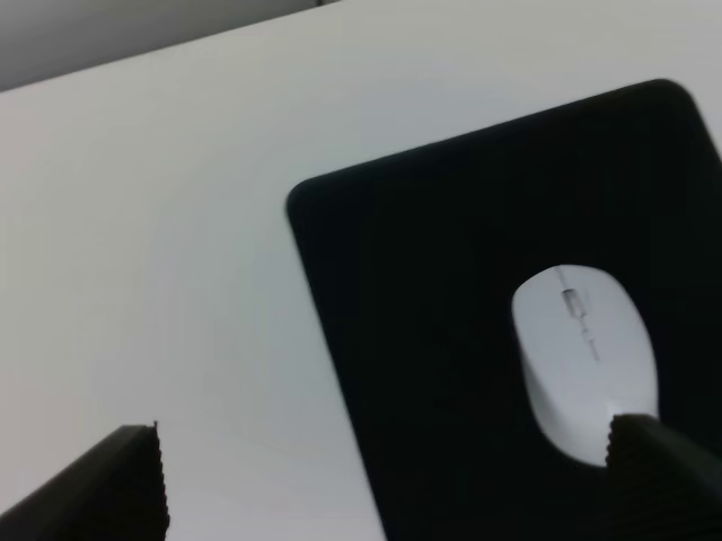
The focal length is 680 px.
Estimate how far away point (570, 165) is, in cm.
35.2
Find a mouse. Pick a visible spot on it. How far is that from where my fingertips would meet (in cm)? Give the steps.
Where the fingertips would meet: pixel (386, 441), depth ≈ 12.4 cm
Mouse: pixel (584, 358), depth ≈ 30.7 cm
Forward = object depth - fingertip depth = 30.7 - 12.4 = 18.3 cm
Right of the fingertips ≈ 9.4 cm
Down from the fingertips ≈ 0.7 cm
Straight-line distance = √(forward² + right² + down²) = √(18.3² + 9.4² + 0.7²) = 20.6 cm
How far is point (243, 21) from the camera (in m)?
0.395
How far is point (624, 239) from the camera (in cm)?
34.6
